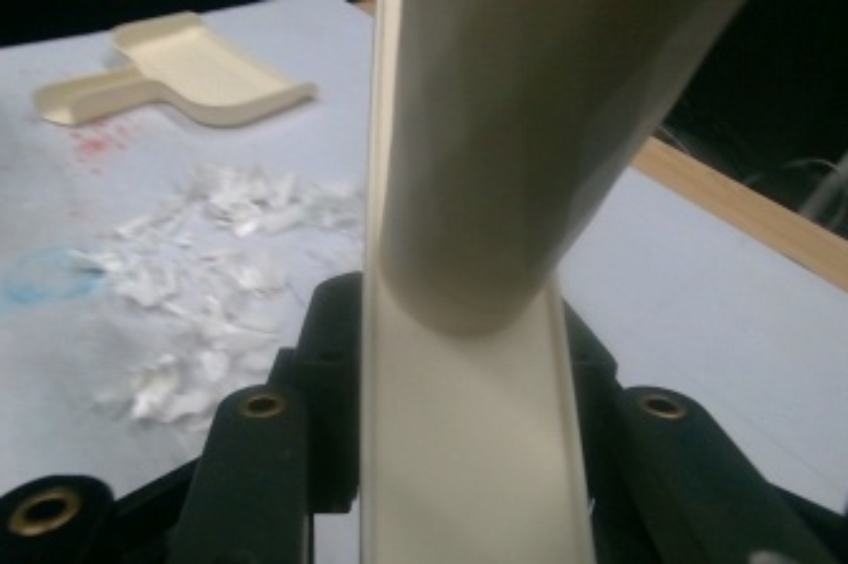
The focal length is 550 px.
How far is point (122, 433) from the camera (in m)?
0.241
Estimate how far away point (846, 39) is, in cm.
129.8
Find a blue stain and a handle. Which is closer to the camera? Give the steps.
Blue stain: at (46, 279), depth ≈ 29.9 cm
Handle: at (72, 102), depth ≈ 39.1 cm
Compare the depths: 29.9 < 39.1
Closer: blue stain
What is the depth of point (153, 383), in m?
0.259
